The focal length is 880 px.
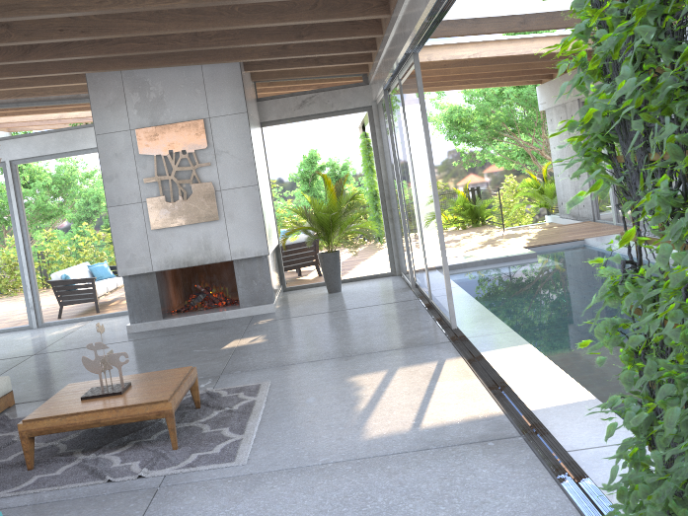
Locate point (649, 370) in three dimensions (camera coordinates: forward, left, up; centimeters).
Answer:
(241, -83, -30)

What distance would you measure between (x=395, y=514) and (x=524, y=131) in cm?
2270

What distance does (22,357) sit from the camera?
1090 centimetres

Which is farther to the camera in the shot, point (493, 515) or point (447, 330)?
point (447, 330)

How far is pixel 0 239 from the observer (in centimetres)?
1367

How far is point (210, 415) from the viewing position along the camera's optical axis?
21.7ft

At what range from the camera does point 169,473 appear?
5.37 meters

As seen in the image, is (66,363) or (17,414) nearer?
(17,414)

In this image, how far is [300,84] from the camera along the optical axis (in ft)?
44.4

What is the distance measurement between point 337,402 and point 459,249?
9919 millimetres

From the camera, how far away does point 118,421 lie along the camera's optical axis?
19.1ft

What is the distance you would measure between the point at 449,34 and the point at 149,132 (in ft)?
14.3

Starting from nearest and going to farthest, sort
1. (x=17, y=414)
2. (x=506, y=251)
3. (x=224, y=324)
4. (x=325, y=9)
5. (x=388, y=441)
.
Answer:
1. (x=388, y=441)
2. (x=17, y=414)
3. (x=325, y=9)
4. (x=224, y=324)
5. (x=506, y=251)

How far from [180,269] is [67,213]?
2.01 metres

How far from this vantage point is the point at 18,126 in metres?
13.5

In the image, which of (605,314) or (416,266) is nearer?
(605,314)

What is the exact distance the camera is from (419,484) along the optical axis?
15.2 feet

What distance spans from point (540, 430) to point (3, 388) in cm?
500

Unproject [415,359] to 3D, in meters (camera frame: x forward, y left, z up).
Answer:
(7.60, -0.61, -0.87)

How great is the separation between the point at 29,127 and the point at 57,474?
9.11 meters

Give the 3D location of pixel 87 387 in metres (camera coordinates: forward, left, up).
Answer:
(6.63, 1.96, -0.98)

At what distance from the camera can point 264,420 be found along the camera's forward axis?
631cm

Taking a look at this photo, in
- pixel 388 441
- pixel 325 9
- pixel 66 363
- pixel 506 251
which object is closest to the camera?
pixel 388 441
